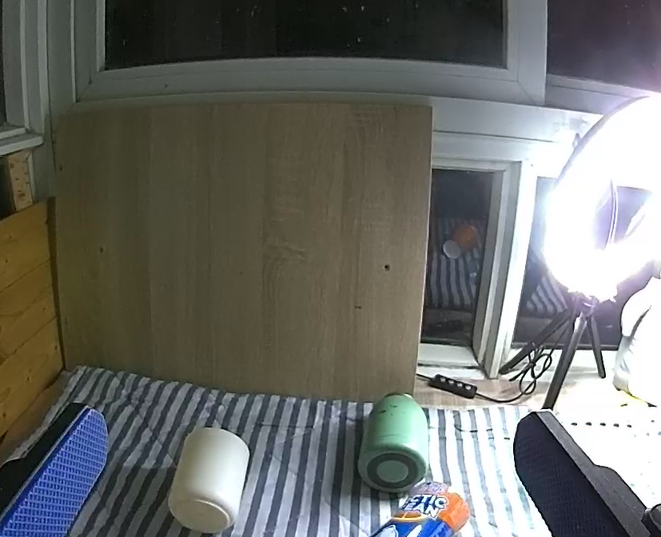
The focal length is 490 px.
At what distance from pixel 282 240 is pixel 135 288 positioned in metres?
0.23

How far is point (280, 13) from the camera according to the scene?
613mm

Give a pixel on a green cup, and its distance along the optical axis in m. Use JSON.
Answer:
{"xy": [393, 443], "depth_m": 0.498}

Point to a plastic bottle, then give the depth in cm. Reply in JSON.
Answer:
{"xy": [407, 529], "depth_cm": 39.4}

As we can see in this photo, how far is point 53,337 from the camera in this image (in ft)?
2.31

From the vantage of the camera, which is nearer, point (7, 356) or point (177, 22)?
point (7, 356)

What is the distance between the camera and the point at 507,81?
1.929 ft

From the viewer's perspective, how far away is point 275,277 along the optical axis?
2.141 ft

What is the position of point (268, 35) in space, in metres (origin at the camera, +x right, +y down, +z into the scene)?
(-0.083, -0.323, 0.625)

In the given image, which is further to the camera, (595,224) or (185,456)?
(595,224)

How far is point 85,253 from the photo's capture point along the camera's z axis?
2.253ft

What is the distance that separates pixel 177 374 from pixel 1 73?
560mm

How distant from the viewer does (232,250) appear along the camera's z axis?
65.4cm

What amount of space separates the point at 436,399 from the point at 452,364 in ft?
0.30

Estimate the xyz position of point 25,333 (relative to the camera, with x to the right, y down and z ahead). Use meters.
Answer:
(-0.452, 0.099, 0.629)

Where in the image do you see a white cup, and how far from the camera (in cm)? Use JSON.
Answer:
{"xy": [209, 480], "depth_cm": 44.6}

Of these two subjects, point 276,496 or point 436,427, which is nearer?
point 276,496

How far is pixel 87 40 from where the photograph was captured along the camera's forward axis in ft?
2.09

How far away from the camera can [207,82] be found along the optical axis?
2.111 ft

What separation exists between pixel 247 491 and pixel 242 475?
0.117 feet
